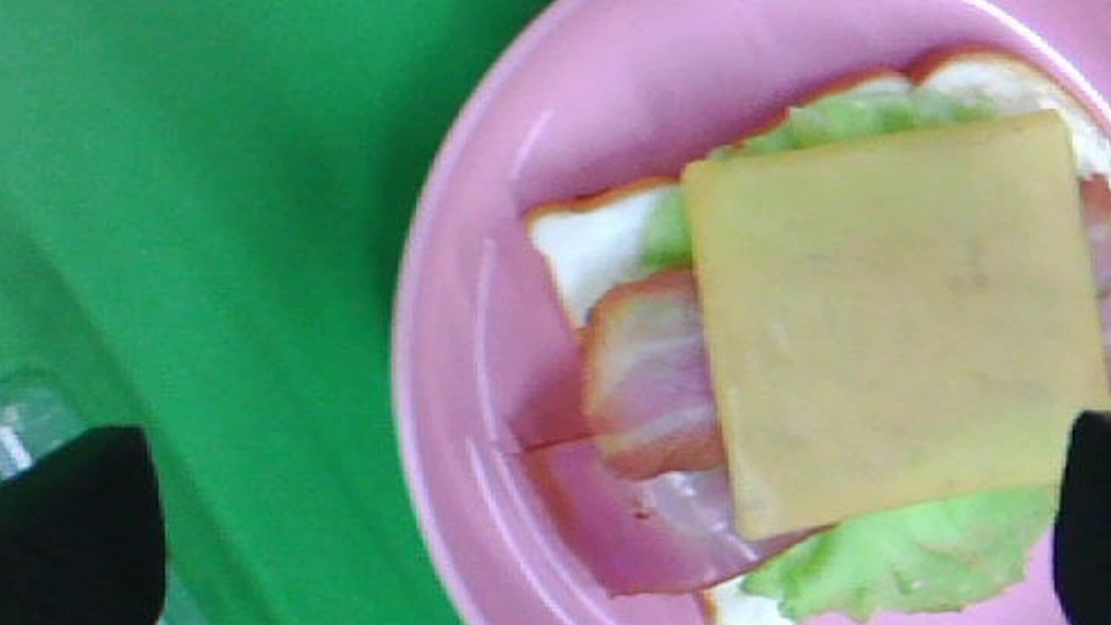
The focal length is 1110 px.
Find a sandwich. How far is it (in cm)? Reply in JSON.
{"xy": [847, 327], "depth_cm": 24.6}
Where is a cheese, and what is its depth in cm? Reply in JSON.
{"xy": [897, 288], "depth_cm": 24.7}
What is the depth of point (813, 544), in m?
0.249
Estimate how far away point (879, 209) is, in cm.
24.6
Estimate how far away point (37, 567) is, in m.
0.096
